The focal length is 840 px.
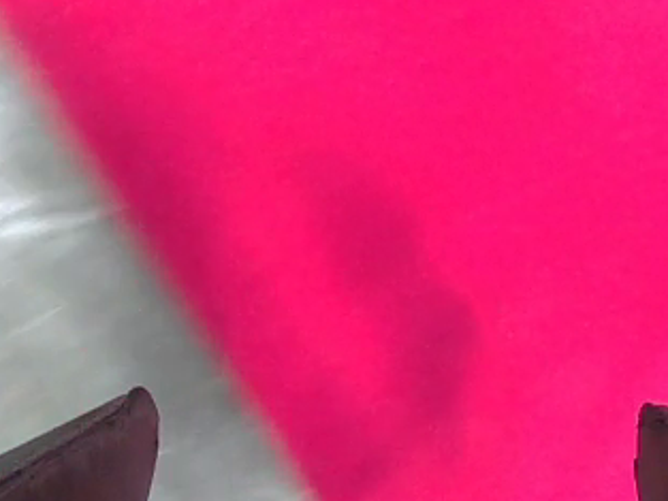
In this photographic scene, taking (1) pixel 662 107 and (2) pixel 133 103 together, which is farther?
(1) pixel 662 107

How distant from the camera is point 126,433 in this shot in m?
0.138

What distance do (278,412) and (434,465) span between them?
4.8 cm

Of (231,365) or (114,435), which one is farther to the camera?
(231,365)

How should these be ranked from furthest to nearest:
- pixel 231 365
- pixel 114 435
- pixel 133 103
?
pixel 231 365
pixel 133 103
pixel 114 435

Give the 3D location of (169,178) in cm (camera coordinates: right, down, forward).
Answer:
(-3.6, -1.6, 19.2)

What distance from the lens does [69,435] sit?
4.89 inches

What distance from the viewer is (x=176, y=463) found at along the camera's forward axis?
8.51 inches

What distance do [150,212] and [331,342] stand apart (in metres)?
0.055

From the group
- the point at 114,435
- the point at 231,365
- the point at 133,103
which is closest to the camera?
the point at 114,435

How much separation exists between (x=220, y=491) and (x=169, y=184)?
0.276 feet

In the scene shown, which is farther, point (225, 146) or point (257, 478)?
point (257, 478)

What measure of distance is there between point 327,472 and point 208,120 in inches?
3.89

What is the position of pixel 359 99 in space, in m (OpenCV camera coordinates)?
(0.006, -0.034, 0.194)

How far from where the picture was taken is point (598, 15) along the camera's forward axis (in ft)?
0.654

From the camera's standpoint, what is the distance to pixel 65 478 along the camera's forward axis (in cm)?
11.6

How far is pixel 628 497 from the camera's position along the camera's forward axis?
0.250 m

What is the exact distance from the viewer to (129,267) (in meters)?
0.197

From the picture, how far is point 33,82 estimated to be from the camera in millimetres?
181

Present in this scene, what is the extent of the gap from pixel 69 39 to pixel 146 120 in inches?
0.84

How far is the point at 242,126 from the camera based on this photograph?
191 mm

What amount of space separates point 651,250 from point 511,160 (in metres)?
0.052

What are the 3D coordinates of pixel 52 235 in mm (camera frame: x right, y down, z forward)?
(-61, -3, 192)
